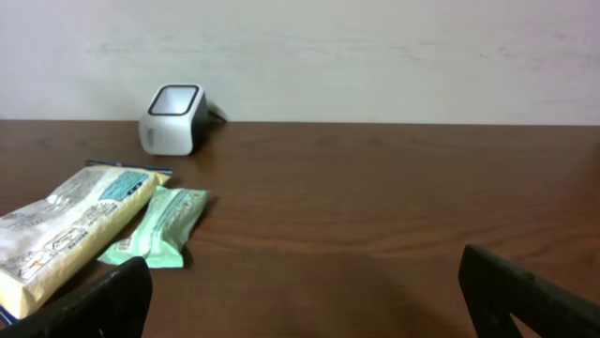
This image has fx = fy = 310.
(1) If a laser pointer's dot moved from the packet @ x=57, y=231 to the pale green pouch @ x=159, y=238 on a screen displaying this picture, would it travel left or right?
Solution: Right.
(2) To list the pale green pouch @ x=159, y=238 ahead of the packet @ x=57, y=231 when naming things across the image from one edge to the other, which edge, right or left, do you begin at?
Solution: Right.
